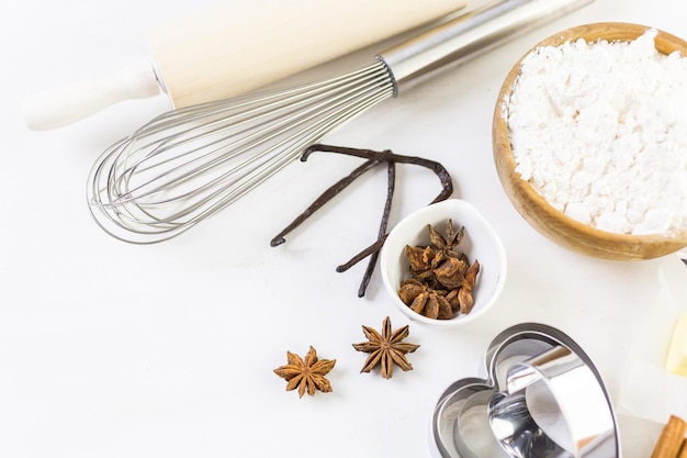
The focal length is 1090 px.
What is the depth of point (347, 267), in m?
0.569
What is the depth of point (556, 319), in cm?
56.7
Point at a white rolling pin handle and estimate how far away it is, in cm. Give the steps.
Position in the image: (89, 97)
Endpoints: (24, 118), (156, 76)
Size in pixels = √((156 − 24)² + (118 − 76)²) = 139 px
Physical size ≈ 7.1 cm
Distance = focal length × physical size ÷ size in pixels = 1090 × 7.1 ÷ 139 = 55.7 cm
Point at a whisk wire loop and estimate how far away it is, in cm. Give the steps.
Position in the image: (218, 154)
Endpoints: (91, 211), (390, 75)
Size in pixels = √((390 − 91)² + (211 − 75)²) = 328 px
Physical size ≈ 17.5 cm
Distance = focal length × physical size ÷ size in pixels = 1090 × 17.5 ÷ 328 = 58.2 cm
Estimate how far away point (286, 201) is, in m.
0.590
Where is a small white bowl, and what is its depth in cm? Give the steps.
Position in the image: (470, 246)
Endpoints: (384, 243), (505, 267)
Size in pixels = √((505 − 384)² + (267 − 243)²) = 123 px
Physical size ≈ 6.1 cm
Distance = focal length × physical size ÷ size in pixels = 1090 × 6.1 ÷ 123 = 54.1 cm
